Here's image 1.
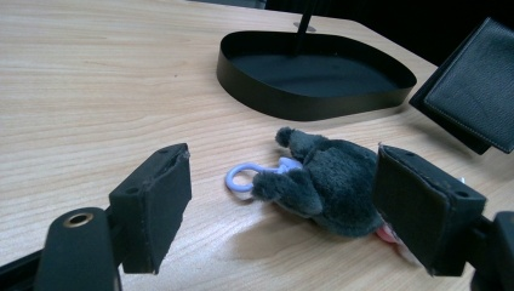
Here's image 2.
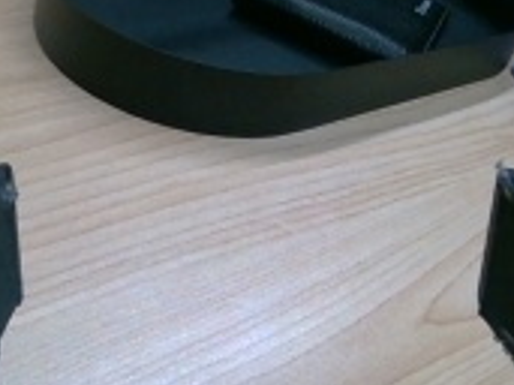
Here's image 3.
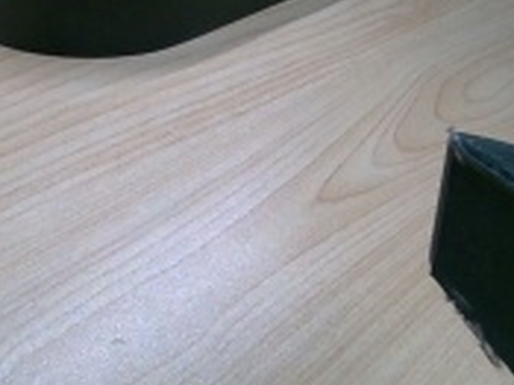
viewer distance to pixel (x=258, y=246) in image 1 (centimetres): 15.5
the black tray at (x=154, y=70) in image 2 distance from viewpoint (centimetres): 23.6
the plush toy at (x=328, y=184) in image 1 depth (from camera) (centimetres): 15.2
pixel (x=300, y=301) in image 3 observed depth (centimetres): 18.5
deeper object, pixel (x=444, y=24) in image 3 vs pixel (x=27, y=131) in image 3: pixel (x=444, y=24) in image 3
